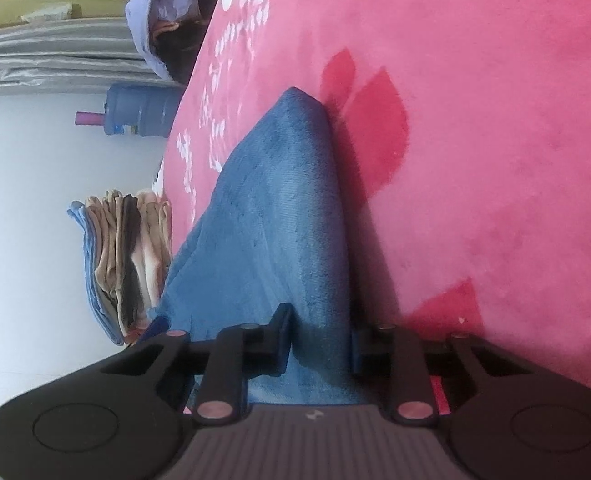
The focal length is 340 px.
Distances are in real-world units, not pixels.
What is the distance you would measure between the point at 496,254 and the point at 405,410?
0.180ft

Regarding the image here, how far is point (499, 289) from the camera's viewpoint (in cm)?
8.5

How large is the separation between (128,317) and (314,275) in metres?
0.51

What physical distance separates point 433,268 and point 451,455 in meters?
0.07

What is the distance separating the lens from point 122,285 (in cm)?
52.1

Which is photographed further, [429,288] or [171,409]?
[429,288]

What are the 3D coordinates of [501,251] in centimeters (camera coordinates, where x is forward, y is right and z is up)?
(8.4, 5.8, -0.3)

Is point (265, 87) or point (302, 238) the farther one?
point (265, 87)

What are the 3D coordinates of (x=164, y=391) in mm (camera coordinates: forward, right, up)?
(66, -30, -33)

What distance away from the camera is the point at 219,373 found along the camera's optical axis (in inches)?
2.77

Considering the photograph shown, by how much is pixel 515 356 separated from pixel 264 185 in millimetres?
124

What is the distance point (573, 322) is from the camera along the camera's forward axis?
63 millimetres

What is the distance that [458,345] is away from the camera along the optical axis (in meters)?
0.08

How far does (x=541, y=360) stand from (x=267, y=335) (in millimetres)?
80

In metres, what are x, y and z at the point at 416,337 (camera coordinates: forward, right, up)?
(0.087, 0.033, -0.027)

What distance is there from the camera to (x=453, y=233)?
9.9cm

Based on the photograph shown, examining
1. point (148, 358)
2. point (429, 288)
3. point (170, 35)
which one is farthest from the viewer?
point (170, 35)

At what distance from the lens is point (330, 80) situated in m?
0.15

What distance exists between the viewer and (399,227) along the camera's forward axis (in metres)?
0.12

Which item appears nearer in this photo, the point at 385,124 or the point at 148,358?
the point at 148,358

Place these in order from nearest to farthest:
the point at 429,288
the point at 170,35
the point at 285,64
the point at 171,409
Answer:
1. the point at 171,409
2. the point at 429,288
3. the point at 285,64
4. the point at 170,35

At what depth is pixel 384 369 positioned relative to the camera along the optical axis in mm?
85
